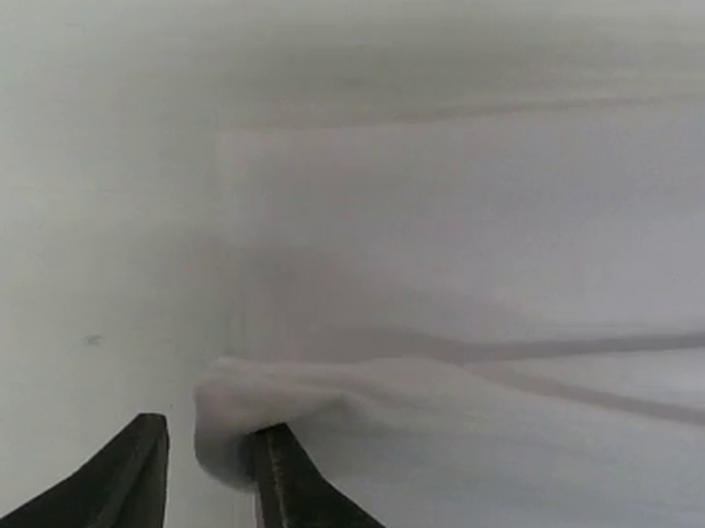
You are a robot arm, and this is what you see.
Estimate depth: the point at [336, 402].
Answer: ~18.7 centimetres
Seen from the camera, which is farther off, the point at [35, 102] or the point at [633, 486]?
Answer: The point at [633, 486]
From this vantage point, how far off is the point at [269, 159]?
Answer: ~16.2 centimetres
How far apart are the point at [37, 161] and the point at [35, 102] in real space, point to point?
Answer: ~1.4 centimetres
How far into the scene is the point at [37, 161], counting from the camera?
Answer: ~16.9 centimetres
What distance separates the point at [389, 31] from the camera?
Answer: ~14.8 centimetres
